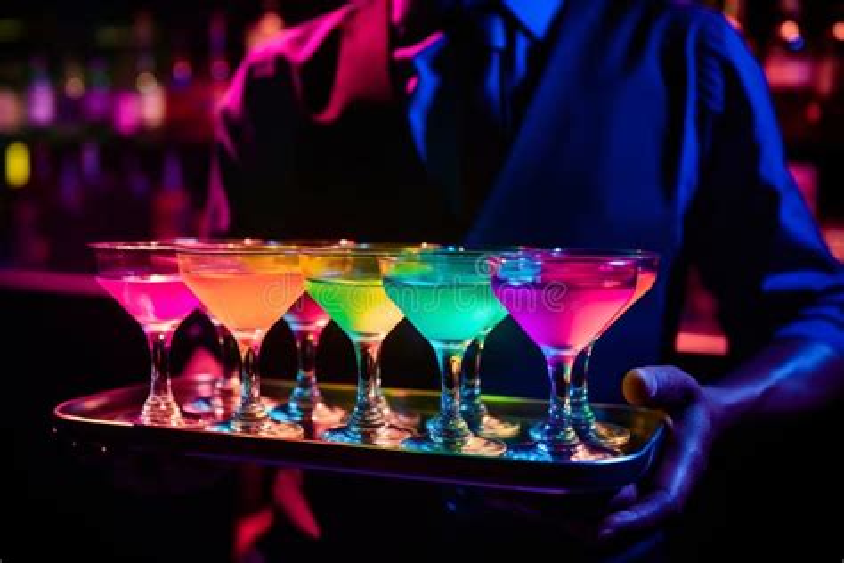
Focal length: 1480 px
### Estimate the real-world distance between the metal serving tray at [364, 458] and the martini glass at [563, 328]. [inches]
6.5

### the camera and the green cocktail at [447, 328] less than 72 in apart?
yep

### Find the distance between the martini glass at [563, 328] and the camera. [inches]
40.2

